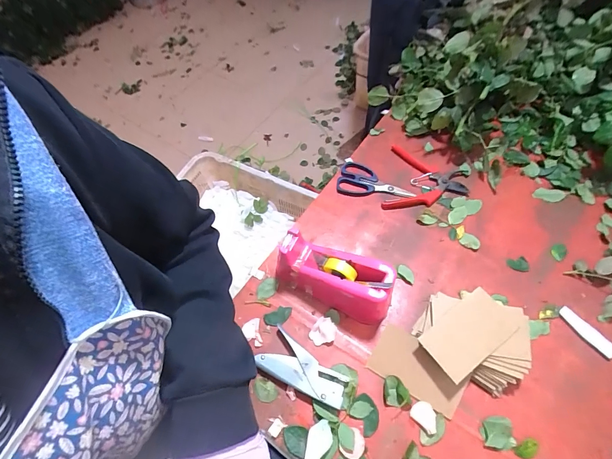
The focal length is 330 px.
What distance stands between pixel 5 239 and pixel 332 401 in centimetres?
45.4

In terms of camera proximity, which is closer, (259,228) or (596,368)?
(596,368)

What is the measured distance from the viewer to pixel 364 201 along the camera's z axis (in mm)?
661

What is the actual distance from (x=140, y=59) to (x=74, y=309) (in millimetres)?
2253

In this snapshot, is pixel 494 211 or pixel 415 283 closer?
pixel 415 283

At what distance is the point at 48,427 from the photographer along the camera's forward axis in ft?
0.635

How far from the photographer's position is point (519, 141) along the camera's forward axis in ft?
2.349

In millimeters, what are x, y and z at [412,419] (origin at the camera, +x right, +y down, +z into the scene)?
(158, 282, 485)

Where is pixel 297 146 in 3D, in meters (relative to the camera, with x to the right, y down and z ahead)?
(-0.047, -0.431, 1.693)

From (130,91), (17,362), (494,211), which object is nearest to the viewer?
(17,362)

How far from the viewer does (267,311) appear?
57.1 centimetres

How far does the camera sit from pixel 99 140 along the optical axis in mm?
297

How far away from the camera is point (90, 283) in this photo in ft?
0.659

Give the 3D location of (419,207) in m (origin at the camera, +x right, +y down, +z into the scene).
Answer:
(0.230, -0.044, 0.661)

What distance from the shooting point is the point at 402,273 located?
0.599 metres

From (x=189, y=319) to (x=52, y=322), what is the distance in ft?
0.482

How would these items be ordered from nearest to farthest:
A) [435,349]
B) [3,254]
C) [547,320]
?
[3,254] < [435,349] < [547,320]

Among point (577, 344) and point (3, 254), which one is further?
point (577, 344)

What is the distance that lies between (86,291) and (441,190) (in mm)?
638

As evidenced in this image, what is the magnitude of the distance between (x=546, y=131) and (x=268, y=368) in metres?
0.759

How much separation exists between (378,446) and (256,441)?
254 mm

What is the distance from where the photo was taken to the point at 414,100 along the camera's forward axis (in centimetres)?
75.2

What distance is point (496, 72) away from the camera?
2.026 feet
